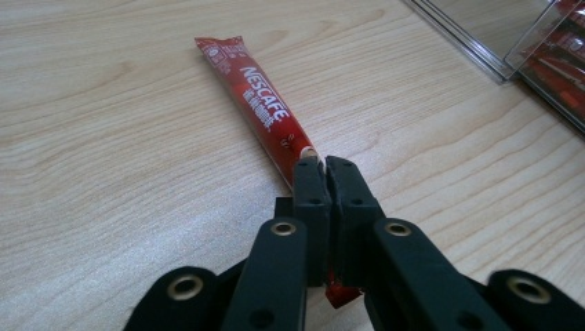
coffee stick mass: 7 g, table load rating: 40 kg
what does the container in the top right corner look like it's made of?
It looks like clear plastic.
Hey, which is nearer the camera, the spot at (548, 179) or the spot at (254, 88)? Answer in JSON.
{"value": "spot at (254, 88)"}
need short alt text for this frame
Black gripper over a red Nescafe stick on a table
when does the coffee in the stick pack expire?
Can't tell the expiry date from this photo.
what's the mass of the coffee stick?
7 g
